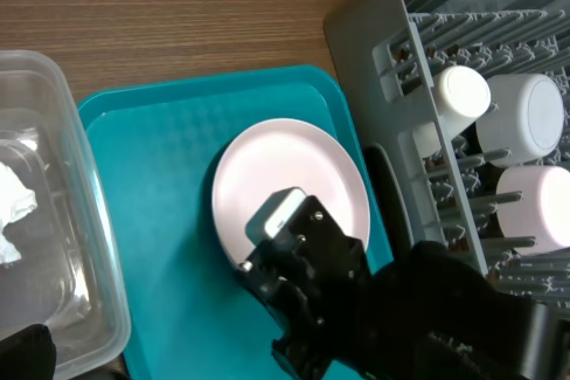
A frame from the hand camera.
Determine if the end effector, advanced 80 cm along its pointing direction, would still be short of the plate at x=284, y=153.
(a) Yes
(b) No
b
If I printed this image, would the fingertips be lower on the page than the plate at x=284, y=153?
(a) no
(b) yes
b
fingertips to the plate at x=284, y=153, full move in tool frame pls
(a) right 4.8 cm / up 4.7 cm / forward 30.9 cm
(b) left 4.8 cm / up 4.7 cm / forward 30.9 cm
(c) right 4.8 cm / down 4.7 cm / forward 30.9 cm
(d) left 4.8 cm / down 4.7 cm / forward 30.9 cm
c
